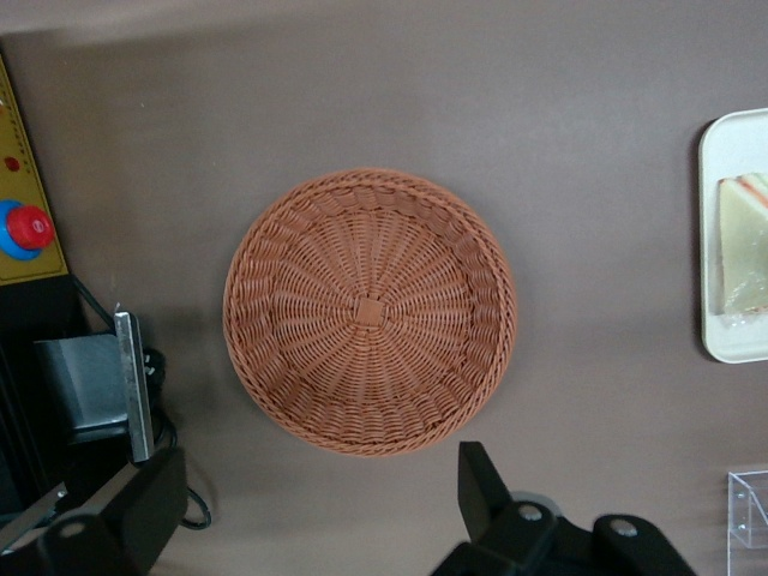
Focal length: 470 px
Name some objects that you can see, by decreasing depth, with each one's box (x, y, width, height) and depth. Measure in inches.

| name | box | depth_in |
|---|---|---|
| round brown wicker basket | [223, 169, 293, 287] | 20.0 |
| wrapped sandwich | [719, 173, 49, 141] | 19.2 |
| white rectangular tray | [700, 108, 68, 256] | 18.8 |
| yellow control box | [0, 55, 67, 232] | 18.2 |

